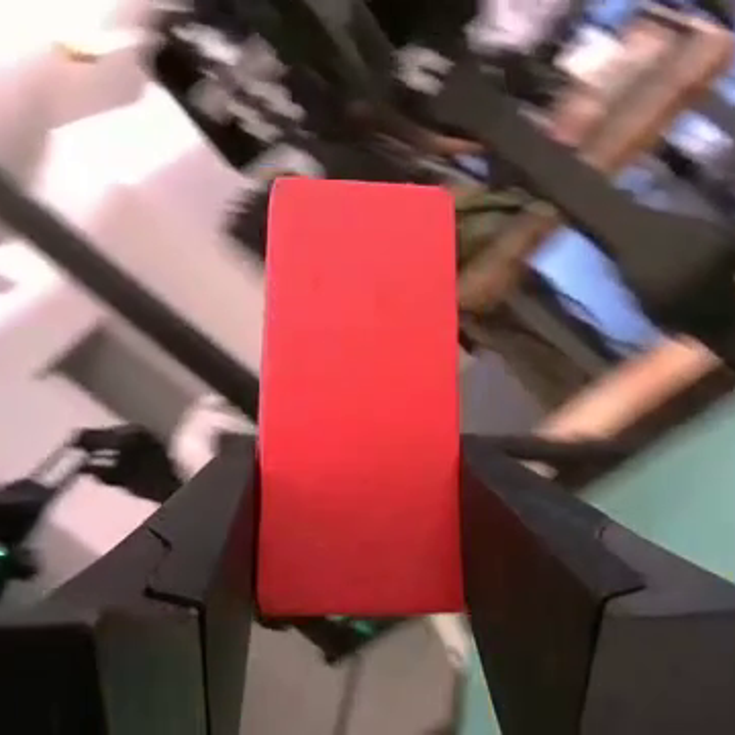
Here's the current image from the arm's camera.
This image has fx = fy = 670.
I'm wondering whether the deep red bar block is less wide than 3 in. Answer yes or no.
=> yes
Estimate the camera's range to the deep red bar block. Give it in inches.
=> 4.2 in
How long would the deep red bar block be if I held it up to a ruler in inches?
=> 2.7 in
